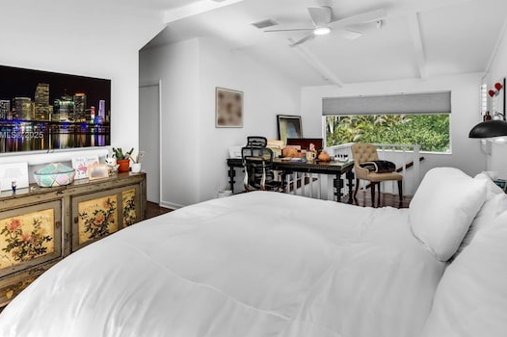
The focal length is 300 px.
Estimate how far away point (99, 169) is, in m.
3.02
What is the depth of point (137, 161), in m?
3.35
